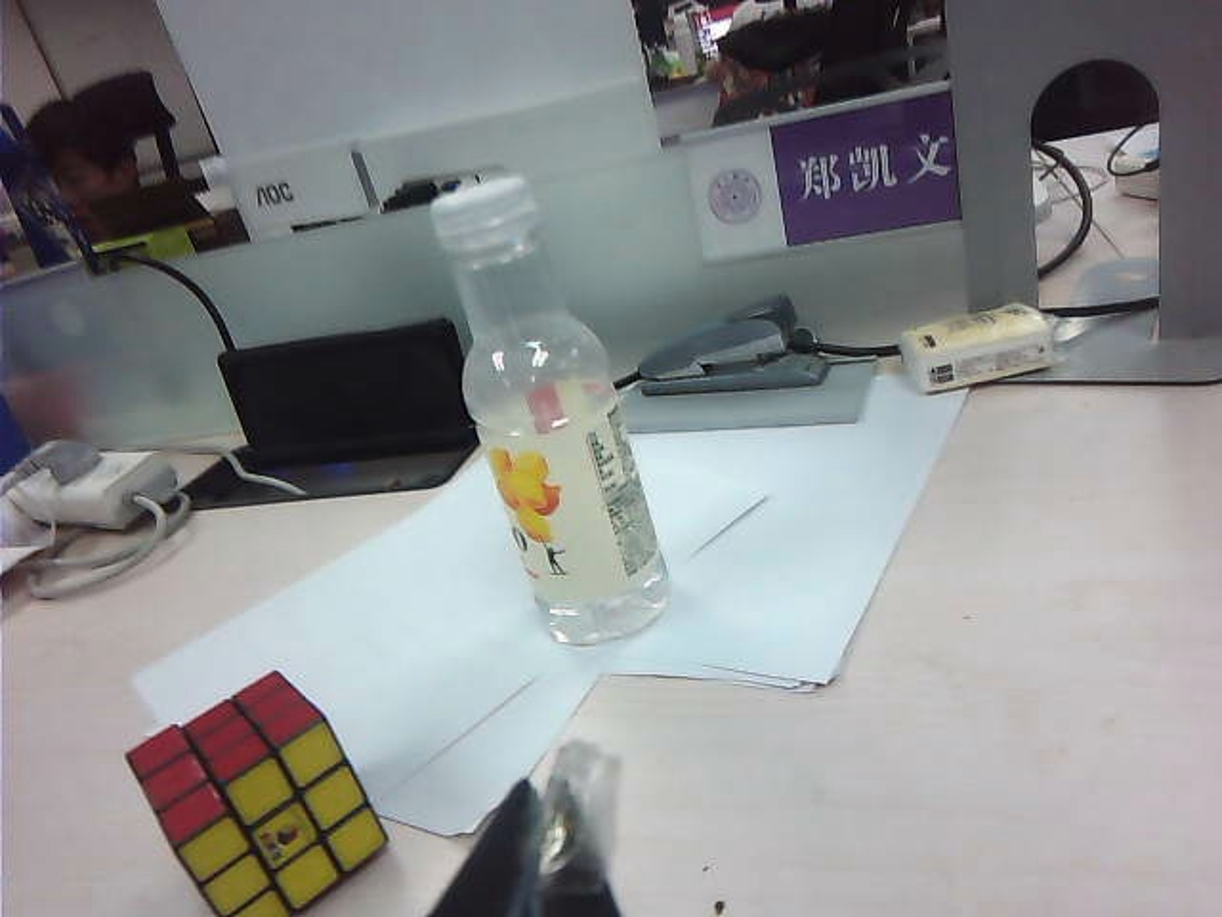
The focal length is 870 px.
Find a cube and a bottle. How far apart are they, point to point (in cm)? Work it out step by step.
Cube: pixel (258, 791), depth ≈ 28.6 cm
Bottle: pixel (550, 446), depth ≈ 35.3 cm
Offset in the image plane ≈ 14.5 cm
Depth offset = 35.3 − 28.6 = 6.7 cm
Straight-line distance = √(offset in the image plane² + depth offset²) = √(14.5² + 6.7²) = 16.0 cm
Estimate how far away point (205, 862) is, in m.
0.28
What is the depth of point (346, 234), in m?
0.70
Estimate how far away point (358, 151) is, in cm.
85.6
